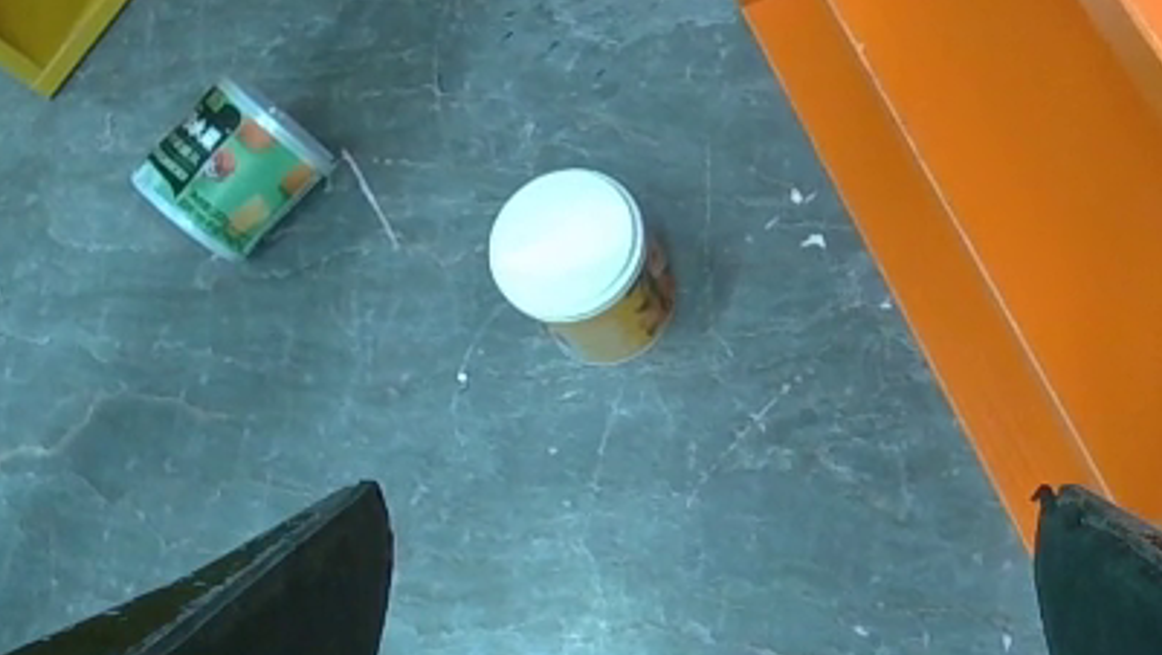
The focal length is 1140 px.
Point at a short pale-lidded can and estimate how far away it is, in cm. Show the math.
Location: (236, 166)
Edge pixels: (180, 227), (286, 115)
Apparent size = √((286 - 180)² + (227 - 115)²) = 154 px
Actual size ≈ 7.2 cm
Distance from the camera = focal length × actual size / apparent size = 1140 × 7.2 / 154 = 53.3 cm
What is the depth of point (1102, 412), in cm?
29.4
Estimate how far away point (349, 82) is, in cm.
60.1
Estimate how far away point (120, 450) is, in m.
0.563
